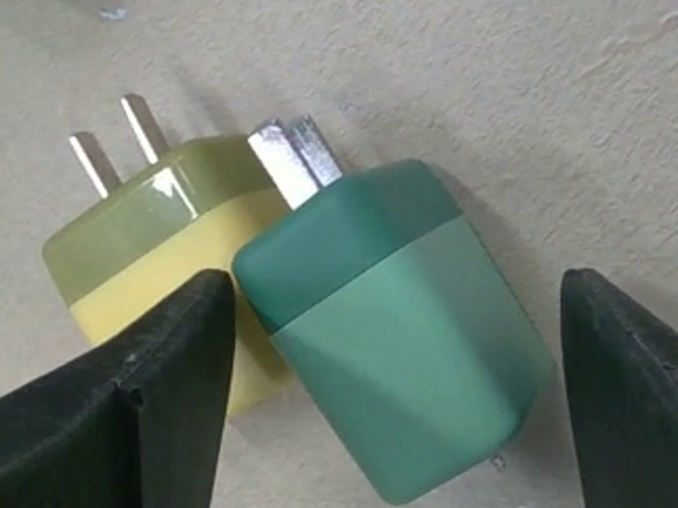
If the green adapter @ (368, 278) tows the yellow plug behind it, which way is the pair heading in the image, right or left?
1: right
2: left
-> 1
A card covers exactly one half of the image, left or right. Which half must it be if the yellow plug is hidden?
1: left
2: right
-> 1
